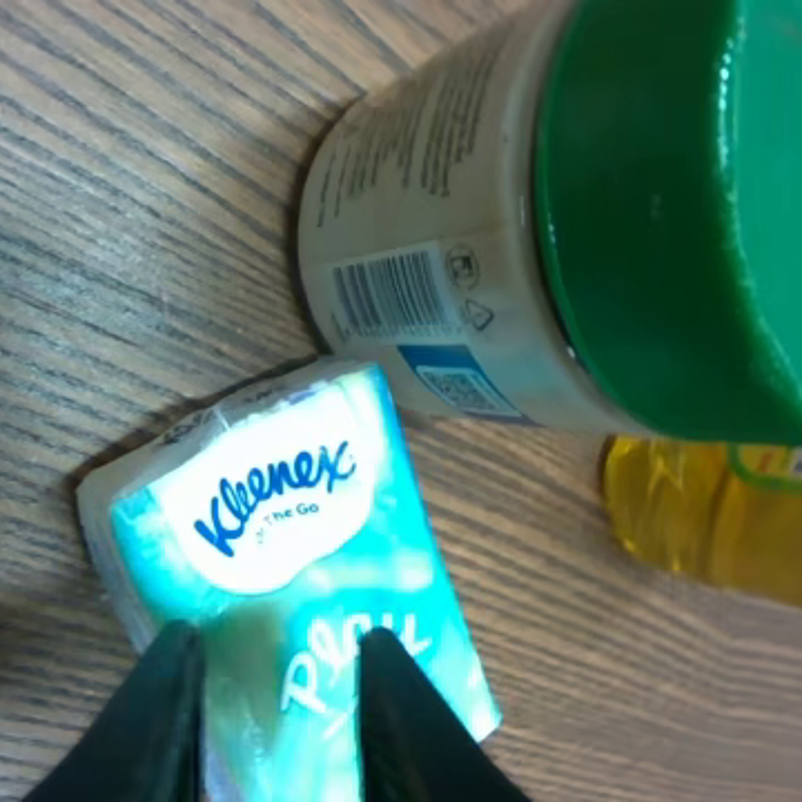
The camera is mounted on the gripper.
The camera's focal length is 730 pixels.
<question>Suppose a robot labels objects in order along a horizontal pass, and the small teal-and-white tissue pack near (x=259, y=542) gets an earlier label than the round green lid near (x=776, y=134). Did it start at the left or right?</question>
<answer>left</answer>
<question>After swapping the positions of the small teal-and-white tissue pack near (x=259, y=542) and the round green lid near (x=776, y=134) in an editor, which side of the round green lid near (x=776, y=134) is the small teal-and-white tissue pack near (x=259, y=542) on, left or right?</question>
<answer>right</answer>
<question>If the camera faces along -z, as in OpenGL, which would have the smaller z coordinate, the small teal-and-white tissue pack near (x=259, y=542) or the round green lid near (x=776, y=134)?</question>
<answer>the small teal-and-white tissue pack</answer>
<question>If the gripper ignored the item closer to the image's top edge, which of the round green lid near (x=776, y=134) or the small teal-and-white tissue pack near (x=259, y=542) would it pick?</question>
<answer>the small teal-and-white tissue pack</answer>
